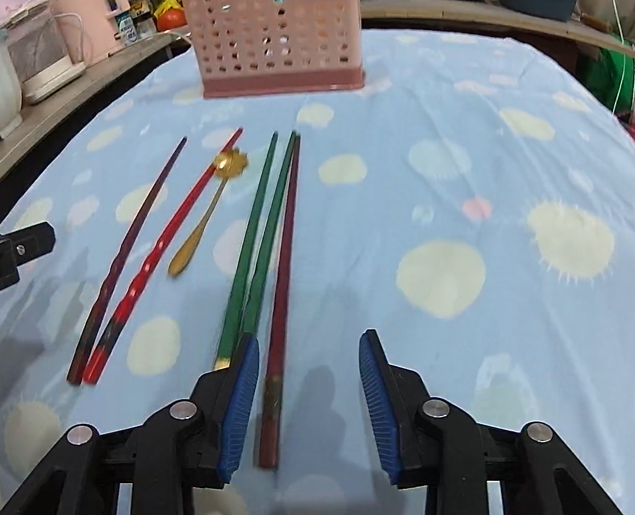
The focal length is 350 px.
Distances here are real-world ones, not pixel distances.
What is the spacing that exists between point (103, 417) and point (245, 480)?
81 mm

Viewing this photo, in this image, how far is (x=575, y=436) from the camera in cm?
10.8

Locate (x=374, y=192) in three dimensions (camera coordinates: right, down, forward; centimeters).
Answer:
(3.7, -4.2, 22.2)

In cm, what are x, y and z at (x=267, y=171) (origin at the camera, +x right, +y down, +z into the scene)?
(-3.7, -6.3, 25.1)

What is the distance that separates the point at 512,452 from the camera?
6.6 centimetres

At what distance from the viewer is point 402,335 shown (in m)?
0.156

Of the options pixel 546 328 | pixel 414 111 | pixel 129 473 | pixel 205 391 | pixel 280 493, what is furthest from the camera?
pixel 414 111

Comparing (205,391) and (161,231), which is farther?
(161,231)

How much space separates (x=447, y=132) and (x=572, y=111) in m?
0.178

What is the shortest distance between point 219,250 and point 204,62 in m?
0.262

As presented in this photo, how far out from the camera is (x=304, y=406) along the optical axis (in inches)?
5.49

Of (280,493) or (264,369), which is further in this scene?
(264,369)

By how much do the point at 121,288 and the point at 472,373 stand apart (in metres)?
0.200

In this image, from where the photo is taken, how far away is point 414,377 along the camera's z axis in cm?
9.2

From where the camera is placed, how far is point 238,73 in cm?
34.0

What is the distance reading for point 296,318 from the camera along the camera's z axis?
0.553 feet

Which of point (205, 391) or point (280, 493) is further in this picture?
point (280, 493)

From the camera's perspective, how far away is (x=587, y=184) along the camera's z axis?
0.204m

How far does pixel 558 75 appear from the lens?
14.01 inches

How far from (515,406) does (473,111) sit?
254 millimetres

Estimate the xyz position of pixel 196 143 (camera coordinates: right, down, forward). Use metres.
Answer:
(-0.110, -0.104, 0.298)

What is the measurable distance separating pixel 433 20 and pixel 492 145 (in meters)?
0.519

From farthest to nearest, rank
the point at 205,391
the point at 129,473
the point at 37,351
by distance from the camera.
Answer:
the point at 37,351 → the point at 205,391 → the point at 129,473
